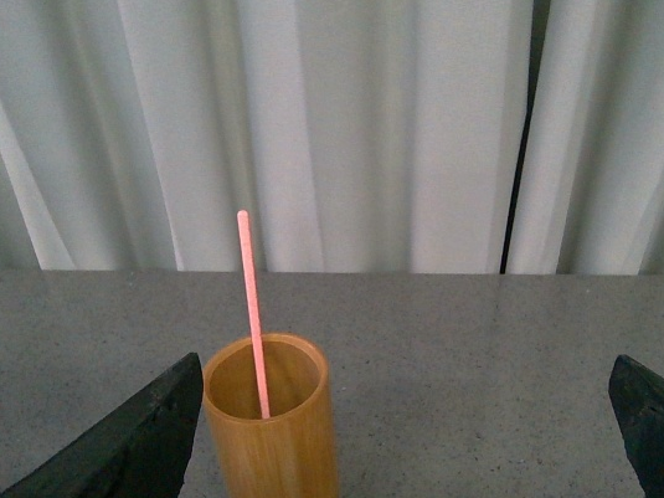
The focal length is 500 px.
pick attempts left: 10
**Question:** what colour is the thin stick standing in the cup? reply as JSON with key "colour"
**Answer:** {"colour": "pink"}

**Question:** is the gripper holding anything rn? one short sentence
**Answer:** The gripper isn't holding anything.

**Question:** depth of the spot at pixel [121, 308]
Answer in millimeters. Tell me briefly.
**Answer:** Somewhere near 617 mm.

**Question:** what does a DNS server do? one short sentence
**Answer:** It translates domain names into IP addresses.

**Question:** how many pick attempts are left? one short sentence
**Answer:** There are 10 pick attempts left.

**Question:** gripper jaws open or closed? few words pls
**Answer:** Open, jaws wide apart

